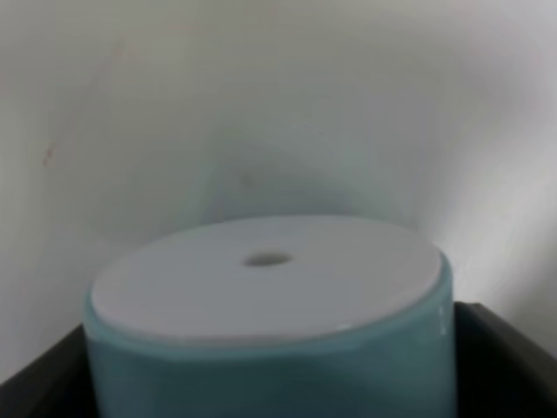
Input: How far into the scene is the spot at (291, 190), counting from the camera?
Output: Roughly 13.9 centimeters from the viewpoint.
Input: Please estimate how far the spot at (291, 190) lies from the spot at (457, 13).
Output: Approximately 5.9 centimeters.
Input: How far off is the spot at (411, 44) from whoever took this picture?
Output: About 13.0 centimeters.
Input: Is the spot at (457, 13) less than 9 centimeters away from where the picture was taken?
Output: No
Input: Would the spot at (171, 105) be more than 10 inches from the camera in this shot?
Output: No
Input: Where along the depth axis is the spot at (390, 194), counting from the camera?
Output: The spot at (390, 194) sits about 14.0 centimeters away.
